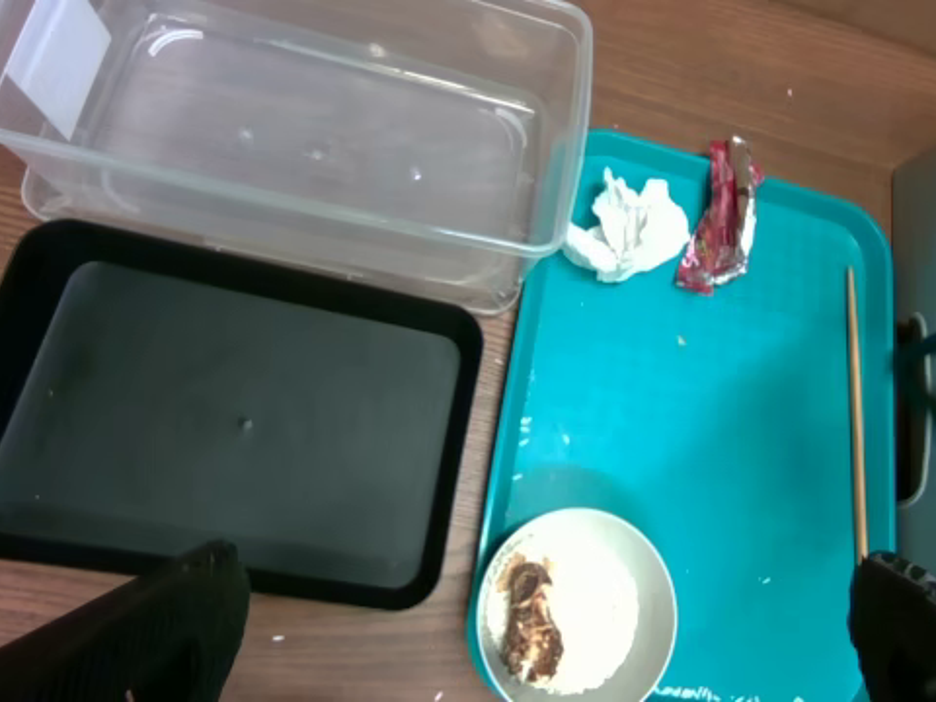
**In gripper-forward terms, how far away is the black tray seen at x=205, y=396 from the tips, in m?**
0.267 meters forward.

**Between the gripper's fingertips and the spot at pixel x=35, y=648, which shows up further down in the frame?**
In the frame, the spot at pixel x=35, y=648 appears further down.

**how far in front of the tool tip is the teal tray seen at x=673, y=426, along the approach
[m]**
Looks like 0.320 meters.

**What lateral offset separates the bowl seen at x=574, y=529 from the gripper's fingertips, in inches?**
For the bowl seen at x=574, y=529: 0.6 inches to the right.

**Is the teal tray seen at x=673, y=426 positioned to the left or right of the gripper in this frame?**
Easy: right.

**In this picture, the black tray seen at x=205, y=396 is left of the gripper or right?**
The answer is left.

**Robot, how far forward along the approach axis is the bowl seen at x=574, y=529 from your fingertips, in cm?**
Roughly 24.8 centimeters.

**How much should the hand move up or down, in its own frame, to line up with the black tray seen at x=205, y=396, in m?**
The TCP, moving up or down in the end effector's frame to center on the black tray seen at x=205, y=396, needs to go 0.124 meters down.

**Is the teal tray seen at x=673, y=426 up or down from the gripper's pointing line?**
In the gripper frame, the vertical direction toward the teal tray seen at x=673, y=426 is down.

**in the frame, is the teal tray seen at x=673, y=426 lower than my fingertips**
No.

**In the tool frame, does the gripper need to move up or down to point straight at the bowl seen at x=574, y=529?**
In the gripper's frame, pointing straight at the bowl seen at x=574, y=529 requires the gripper to move down.

